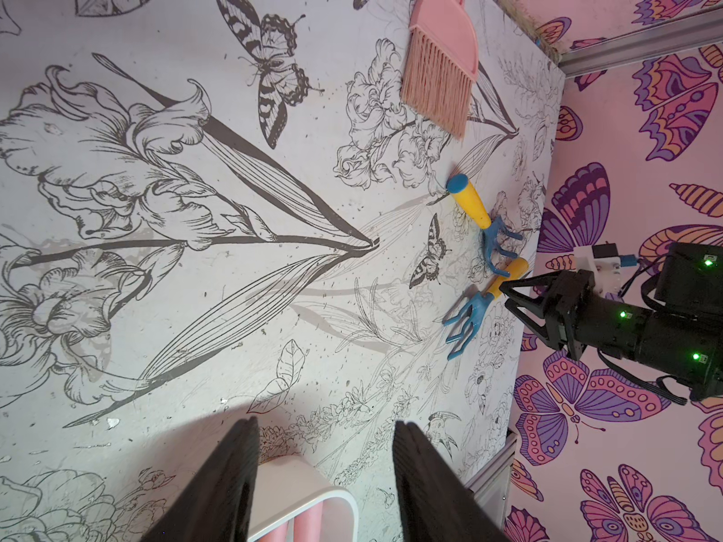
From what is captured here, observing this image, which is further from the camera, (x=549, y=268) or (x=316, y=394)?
(x=549, y=268)

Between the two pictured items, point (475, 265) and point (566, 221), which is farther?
point (566, 221)

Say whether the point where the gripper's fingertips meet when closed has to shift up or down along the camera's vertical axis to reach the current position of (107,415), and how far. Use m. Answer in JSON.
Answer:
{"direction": "down", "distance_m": 0.036}

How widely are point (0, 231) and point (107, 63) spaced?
0.096 metres

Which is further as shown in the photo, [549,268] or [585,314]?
[549,268]

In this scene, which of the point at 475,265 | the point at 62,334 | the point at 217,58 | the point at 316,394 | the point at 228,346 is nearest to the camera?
the point at 62,334

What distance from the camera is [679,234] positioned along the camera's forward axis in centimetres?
53.5

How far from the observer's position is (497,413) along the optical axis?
637 mm

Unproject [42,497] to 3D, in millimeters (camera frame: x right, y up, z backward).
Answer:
(-185, -124, -158)

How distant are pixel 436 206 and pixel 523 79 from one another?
0.835ft

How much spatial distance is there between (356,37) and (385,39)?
3.5cm

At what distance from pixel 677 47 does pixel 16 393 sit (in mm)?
833

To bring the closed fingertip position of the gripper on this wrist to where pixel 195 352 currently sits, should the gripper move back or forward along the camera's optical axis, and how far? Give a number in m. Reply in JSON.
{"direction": "forward", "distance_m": 0.109}

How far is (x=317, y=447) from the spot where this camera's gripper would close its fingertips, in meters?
0.243

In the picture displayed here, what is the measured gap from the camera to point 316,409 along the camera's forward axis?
0.296 meters

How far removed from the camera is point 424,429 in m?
0.448

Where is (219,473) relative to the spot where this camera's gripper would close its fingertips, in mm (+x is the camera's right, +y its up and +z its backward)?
(-22, 6, 28)

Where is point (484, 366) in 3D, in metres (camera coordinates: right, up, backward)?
(0.206, -0.154, -0.551)

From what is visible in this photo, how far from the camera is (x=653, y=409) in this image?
0.576 metres

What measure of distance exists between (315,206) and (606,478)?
744 mm

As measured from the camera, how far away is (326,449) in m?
0.314

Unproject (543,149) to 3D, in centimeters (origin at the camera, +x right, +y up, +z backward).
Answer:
(31.0, 19.7, -56.0)

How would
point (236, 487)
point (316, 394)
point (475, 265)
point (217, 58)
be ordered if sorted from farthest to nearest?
point (475, 265) → point (316, 394) → point (217, 58) → point (236, 487)

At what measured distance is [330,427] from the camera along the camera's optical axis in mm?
313

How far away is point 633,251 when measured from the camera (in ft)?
1.875

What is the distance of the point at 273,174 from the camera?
0.728 feet

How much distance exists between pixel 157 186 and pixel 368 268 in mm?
196
